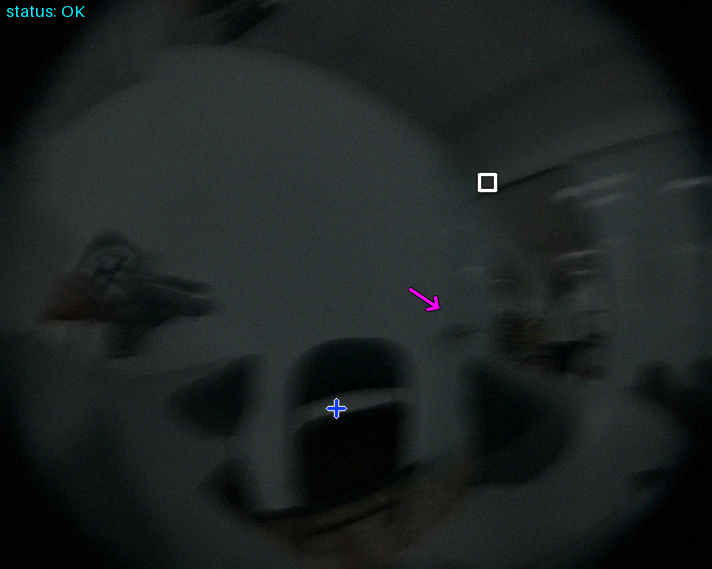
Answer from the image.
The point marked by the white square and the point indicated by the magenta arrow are 5.1 ft apart.
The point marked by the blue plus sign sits 1.7 ft from the camera.
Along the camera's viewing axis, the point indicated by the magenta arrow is 2.9 ft out.
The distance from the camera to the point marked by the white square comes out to 4.4 ft.
